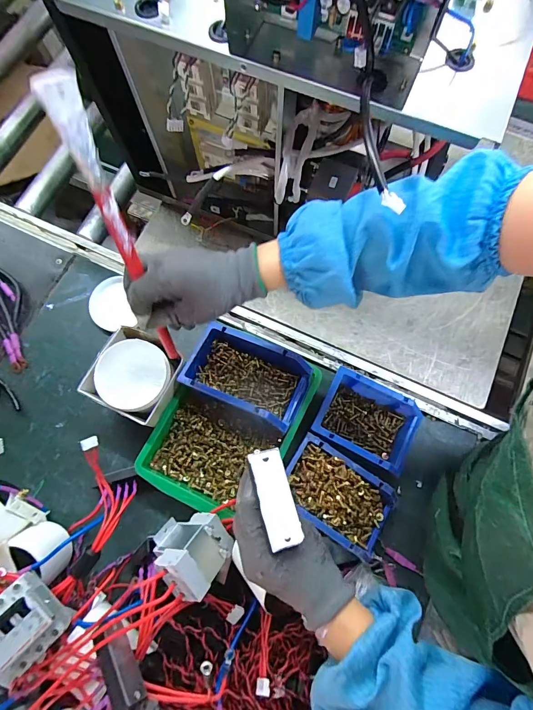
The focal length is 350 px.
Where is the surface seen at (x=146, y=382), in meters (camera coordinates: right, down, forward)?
(-0.189, 0.043, 0.545)

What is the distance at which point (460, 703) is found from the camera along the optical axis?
24.7 centimetres

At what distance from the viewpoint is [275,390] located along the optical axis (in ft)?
1.637

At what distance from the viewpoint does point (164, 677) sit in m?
0.437

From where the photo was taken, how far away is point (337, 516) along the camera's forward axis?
18.32 inches

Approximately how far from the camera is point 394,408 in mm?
541

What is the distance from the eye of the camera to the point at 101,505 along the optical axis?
1.625 ft

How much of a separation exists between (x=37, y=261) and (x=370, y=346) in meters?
0.637

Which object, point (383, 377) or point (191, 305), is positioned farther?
point (383, 377)

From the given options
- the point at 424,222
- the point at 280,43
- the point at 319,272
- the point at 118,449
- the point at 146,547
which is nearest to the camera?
the point at 424,222

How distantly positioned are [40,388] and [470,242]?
2.066 feet

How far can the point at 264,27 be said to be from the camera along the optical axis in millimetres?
370

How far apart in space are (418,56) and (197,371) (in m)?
0.443

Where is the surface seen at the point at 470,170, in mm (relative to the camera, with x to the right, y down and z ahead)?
(155, -140, 263)

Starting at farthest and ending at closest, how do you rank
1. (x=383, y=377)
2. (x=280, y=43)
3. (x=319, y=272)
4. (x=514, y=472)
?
(x=383, y=377) > (x=280, y=43) > (x=319, y=272) > (x=514, y=472)

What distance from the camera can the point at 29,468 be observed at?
546 mm

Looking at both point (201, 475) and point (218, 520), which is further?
point (201, 475)

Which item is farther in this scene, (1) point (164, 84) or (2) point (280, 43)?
(1) point (164, 84)

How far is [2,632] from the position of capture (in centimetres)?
35.7

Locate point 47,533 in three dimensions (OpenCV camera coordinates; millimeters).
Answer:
(-310, 252, 490)

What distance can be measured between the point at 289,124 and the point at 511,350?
2.543 ft

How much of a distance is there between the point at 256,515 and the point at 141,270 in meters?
0.255

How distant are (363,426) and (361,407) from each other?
0.093 feet
